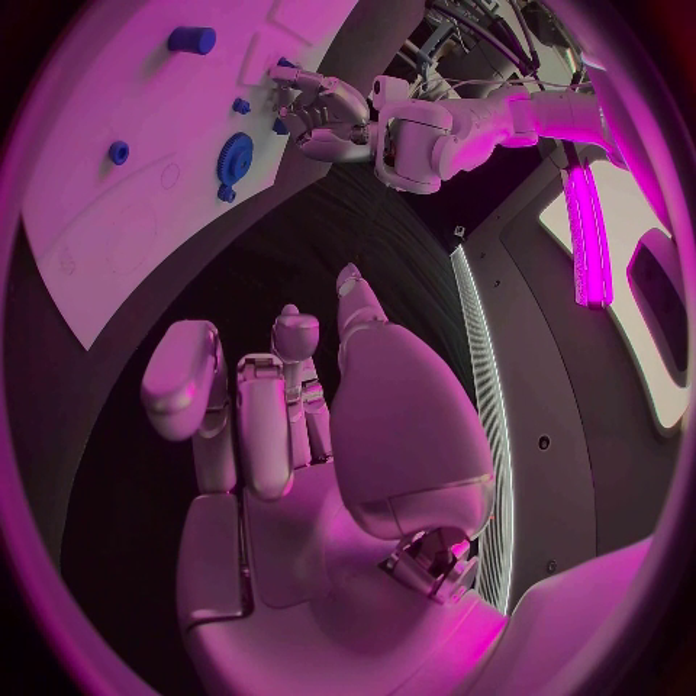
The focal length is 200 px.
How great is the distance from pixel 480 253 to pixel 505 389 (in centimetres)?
161.6

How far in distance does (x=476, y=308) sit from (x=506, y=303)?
38.3 centimetres

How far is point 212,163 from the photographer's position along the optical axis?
0.542 feet

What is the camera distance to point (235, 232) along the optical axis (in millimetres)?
338

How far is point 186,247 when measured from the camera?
0.719ft

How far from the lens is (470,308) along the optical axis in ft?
6.313

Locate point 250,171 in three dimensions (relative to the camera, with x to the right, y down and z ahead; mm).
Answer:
(-151, -230, 250)

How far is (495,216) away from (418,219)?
1.138 m

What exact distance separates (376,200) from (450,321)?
3.981ft

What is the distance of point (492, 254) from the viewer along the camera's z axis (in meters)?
1.881

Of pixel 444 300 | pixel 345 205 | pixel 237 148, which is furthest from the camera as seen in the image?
pixel 444 300

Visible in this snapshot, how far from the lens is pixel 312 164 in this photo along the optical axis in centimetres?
48.0

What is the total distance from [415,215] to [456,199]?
0.662 m

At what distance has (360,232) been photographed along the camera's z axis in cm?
131.7

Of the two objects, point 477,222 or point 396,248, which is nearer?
point 396,248

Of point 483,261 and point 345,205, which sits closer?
point 345,205

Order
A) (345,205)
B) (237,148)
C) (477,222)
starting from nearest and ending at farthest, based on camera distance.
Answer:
(237,148) → (345,205) → (477,222)

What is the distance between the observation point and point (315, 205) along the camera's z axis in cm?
114.0

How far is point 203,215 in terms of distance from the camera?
0.688 feet

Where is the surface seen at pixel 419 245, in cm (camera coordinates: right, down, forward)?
(85.5, -90.6, 197.3)

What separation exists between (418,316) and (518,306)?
106.9cm

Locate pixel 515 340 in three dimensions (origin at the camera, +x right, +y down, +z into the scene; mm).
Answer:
(1473, -50, 1289)

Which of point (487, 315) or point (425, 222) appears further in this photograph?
point (425, 222)
